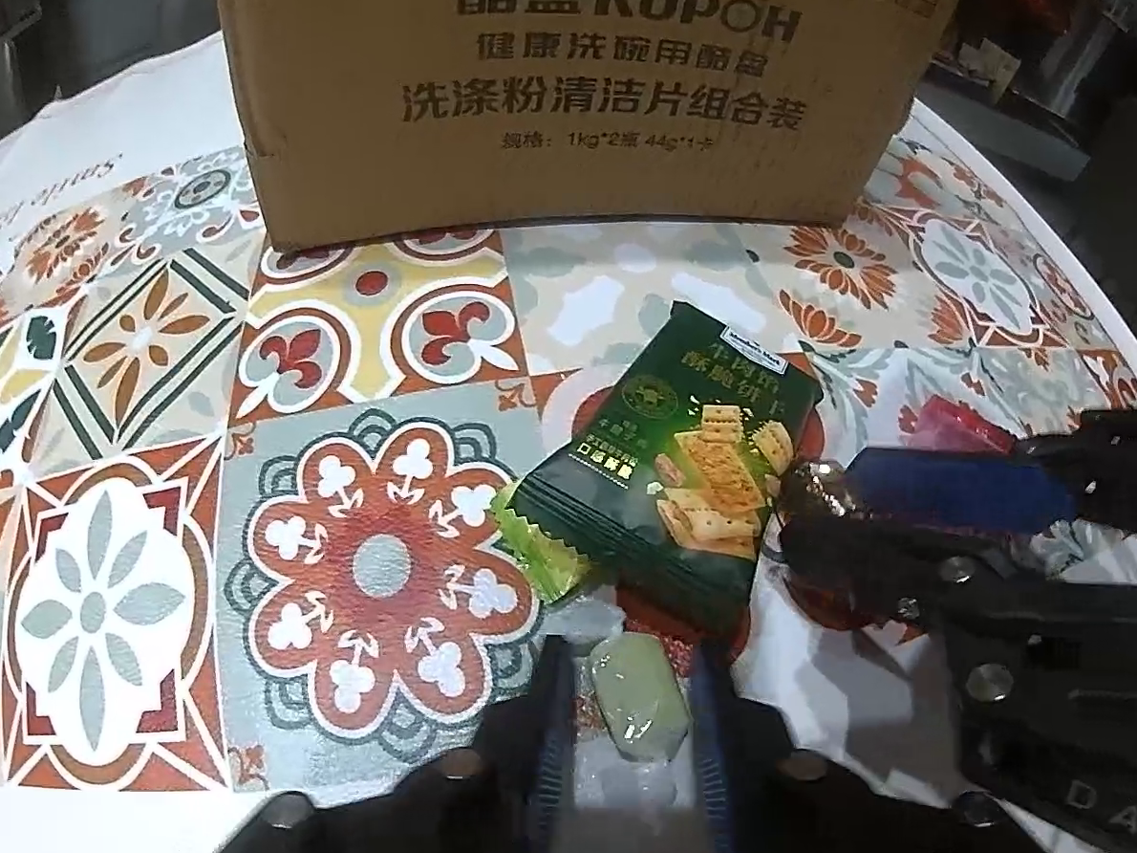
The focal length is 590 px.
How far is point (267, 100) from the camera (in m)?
0.114
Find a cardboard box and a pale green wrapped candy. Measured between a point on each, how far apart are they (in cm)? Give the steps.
Cardboard box: at (582, 39), depth ≈ 13.0 cm
Pale green wrapped candy: at (639, 699), depth ≈ 11.9 cm
Offset in the image plane ≈ 17.6 cm
Depth offset = 13.0 - 11.9 = 1.1 cm
Distance = sqrt(offset in the image plane^2 + depth offset^2) = sqrt(17.6^2 + 1.1^2) = 17.6 cm
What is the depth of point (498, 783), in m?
0.075
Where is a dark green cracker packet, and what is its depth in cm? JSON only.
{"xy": [677, 479], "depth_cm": 12.7}
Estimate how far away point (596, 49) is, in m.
0.134
